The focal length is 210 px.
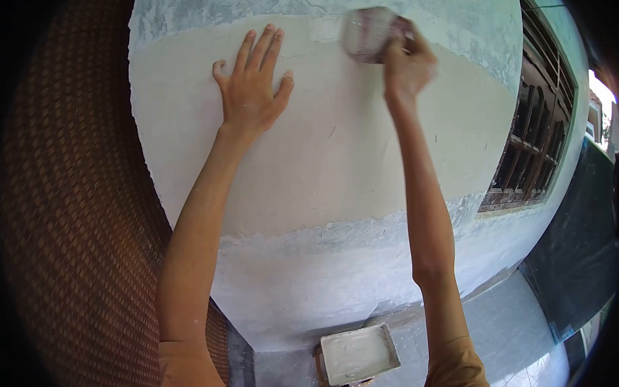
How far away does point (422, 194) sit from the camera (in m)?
0.232

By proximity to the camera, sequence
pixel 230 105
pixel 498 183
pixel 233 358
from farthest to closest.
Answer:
1. pixel 233 358
2. pixel 498 183
3. pixel 230 105

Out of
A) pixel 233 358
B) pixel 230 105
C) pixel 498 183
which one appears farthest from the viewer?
pixel 233 358

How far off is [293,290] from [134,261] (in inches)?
20.54

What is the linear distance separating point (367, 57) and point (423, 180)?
19.5 cm

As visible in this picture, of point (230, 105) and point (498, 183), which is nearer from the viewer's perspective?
point (230, 105)

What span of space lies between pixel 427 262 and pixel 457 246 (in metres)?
0.597

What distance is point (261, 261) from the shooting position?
1.681ft

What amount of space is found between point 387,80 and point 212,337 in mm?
1527

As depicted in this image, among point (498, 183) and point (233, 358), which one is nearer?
point (498, 183)

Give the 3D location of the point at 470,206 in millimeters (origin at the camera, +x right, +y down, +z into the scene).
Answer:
(514, 37, 510)

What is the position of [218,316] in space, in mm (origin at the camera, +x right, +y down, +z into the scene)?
(-656, 873, 1182)

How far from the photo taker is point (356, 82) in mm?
293

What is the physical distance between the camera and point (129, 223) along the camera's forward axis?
418mm

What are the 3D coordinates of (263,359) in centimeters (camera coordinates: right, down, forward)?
(-32.5, 113.5, 105.0)

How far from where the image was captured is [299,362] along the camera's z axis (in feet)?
3.479

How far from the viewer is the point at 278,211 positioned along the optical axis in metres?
0.427

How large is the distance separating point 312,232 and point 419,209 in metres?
0.280

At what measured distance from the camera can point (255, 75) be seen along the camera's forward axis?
0.240 metres

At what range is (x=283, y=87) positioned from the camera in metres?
0.259

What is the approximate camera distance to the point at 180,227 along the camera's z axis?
0.185 metres

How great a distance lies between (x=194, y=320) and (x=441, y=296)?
0.970ft

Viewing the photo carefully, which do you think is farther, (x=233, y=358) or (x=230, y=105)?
(x=233, y=358)
